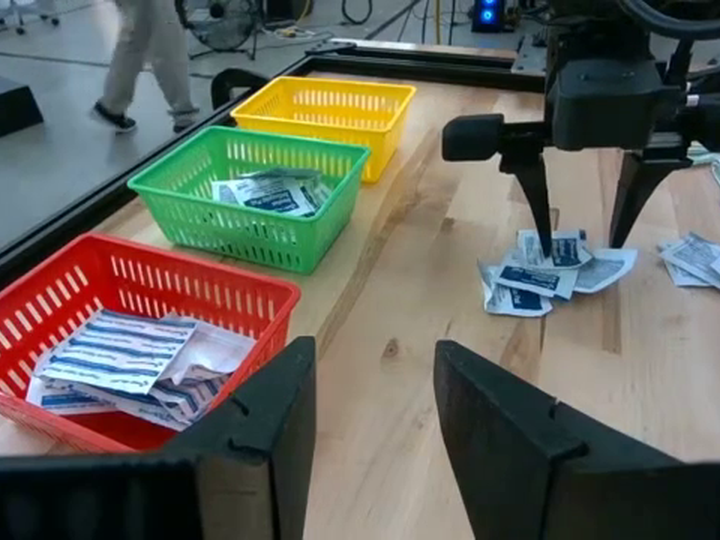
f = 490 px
1. What's the depth to the spot at x=609, y=74? Answer in a sentence.
I'd estimate 10.4 inches.
2. Tell me how far into the scene the spot at x=636, y=431 sits, measured from the camera. Tell me briefly.
About 9.9 inches from the camera.
3. camera to the spot at x=110, y=434 longer than camera to the spot at x=620, y=30?
no
4. I want to know how far the spot at x=665, y=165 is from the camera. Tell me briefly.
About 11.9 inches.
5. Checking: how far is the spot at x=435, y=492 from my camera right now? Tell me briefly.
Around 8.9 inches.
6. Checking: how far is the spot at x=665, y=165 from the spot at x=191, y=141? Tell me briefly.
About 13.4 inches apart.
7. How far from the camera would you say the spot at x=191, y=141 is? Answer in a sentence.
Its depth is about 15.6 inches.
